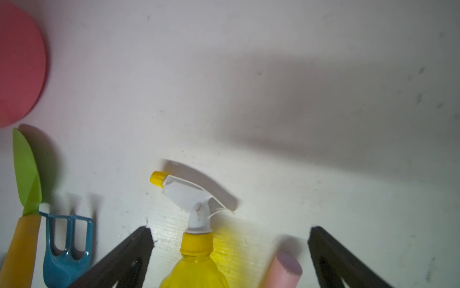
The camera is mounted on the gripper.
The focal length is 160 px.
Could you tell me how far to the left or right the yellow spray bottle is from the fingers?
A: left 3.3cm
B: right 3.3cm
A
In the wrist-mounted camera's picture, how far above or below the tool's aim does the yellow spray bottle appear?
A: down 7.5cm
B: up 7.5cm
A
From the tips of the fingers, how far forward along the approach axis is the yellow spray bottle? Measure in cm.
1.9cm
